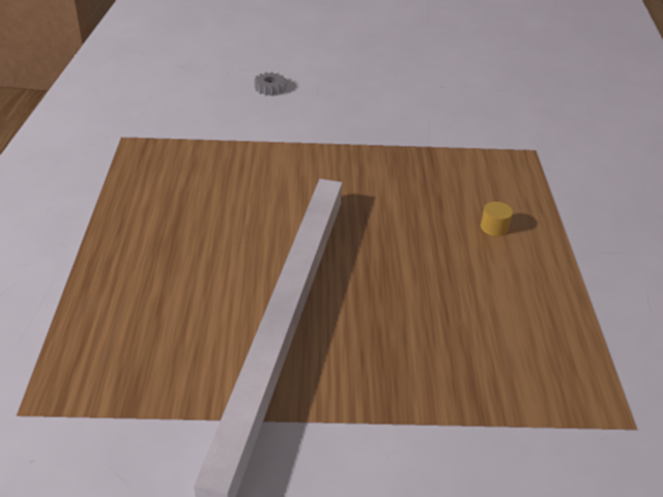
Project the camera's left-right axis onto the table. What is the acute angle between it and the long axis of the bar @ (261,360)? around 77 degrees
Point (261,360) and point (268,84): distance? around 351 mm
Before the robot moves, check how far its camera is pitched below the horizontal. around 41 degrees
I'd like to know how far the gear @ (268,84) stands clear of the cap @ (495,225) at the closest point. around 247 mm
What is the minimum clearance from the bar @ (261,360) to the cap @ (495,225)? around 109 mm
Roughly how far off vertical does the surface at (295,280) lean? around 90 degrees
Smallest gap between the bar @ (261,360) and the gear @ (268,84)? around 167 mm
